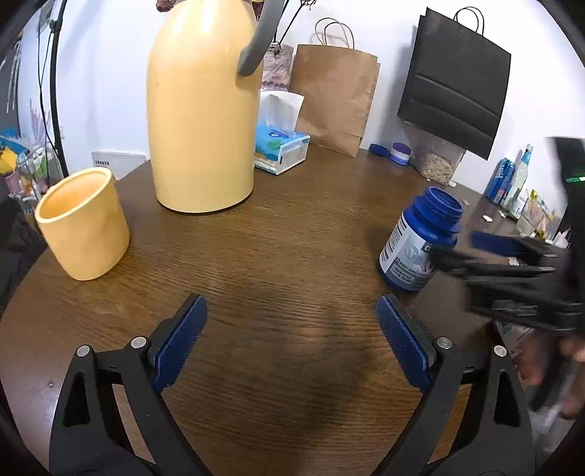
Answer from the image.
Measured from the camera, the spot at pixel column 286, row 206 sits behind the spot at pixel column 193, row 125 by 11 cm.
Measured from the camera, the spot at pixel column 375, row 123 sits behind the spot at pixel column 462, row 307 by 35 cm.
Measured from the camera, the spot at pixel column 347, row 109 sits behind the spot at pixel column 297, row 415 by 34 cm.
